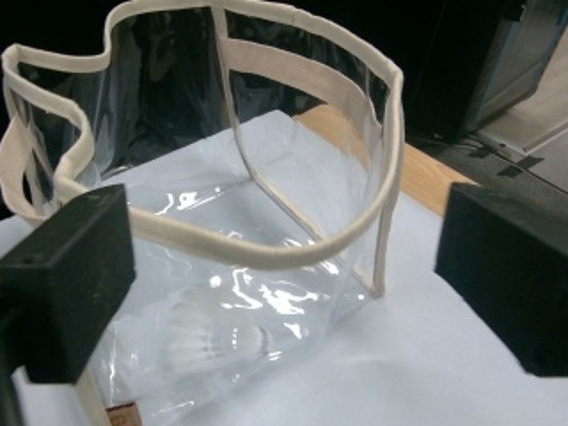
I'm curious how wide the white shuttlecock is. No need to be exact. -> about 7 cm
How far is the white shuttlecock @ 213,338 located from the bag @ 231,110? No need to be exact. -> about 21 cm
Guess how far the bag is from the lens. No need to be exact. -> about 38 cm
